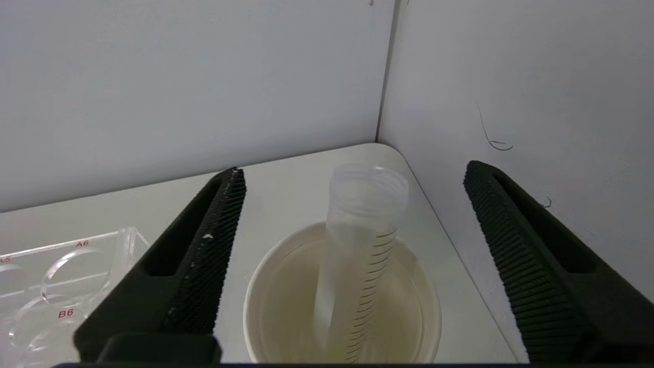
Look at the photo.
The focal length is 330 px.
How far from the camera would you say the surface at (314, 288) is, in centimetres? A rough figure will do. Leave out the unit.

16

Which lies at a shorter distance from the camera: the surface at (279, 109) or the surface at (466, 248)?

surface at (466, 248)

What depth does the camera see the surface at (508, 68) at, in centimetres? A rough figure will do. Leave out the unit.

15

